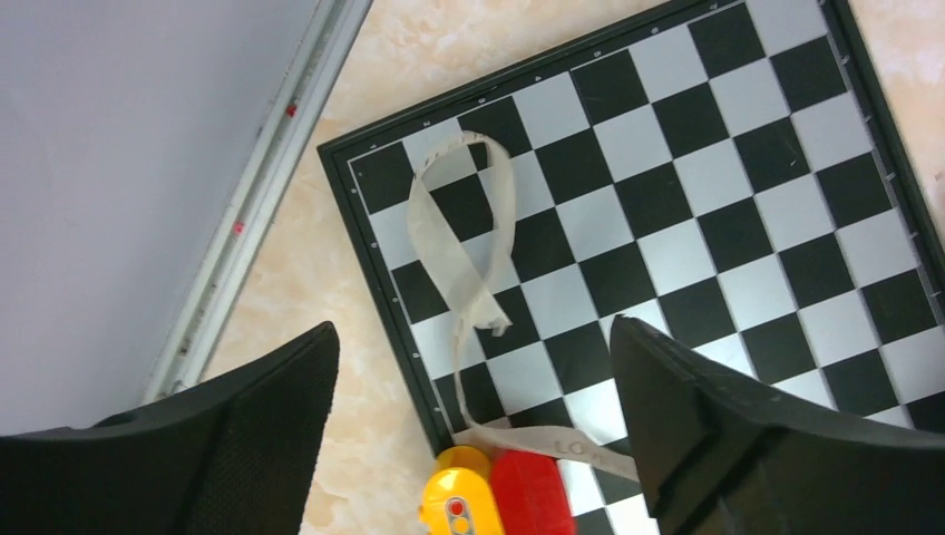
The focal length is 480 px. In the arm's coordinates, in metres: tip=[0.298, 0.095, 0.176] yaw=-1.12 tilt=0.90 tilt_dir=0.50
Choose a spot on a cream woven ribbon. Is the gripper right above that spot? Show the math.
Cream woven ribbon: at (553, 440)
Spot straight below the gripper: (495, 307)
Error right in the image ≈ 0.034 m
Error up in the image ≈ -0.077 m
Image right, in the arm's axes = (cos(yaw), sin(yaw)) = (cos(-1.12), sin(-1.12)) = (0.436, -0.900)
Image up, in the arm's axes = (-sin(yaw), cos(yaw)) = (0.900, 0.436)
Move = error right × image right + error up × image up = 0.034 × (0.436, -0.900) + (-0.077) × (0.900, 0.436) = (-0.054, -0.064) m
Target = tip + move = (0.298, 0.095) + (-0.054, -0.064) = (0.244, 0.031) m
Distance to move = √((-0.054)² + (-0.064)²) = 0.084 m
Lined up (within 0.02 m)? 0.084 ≥ 0.02, so no
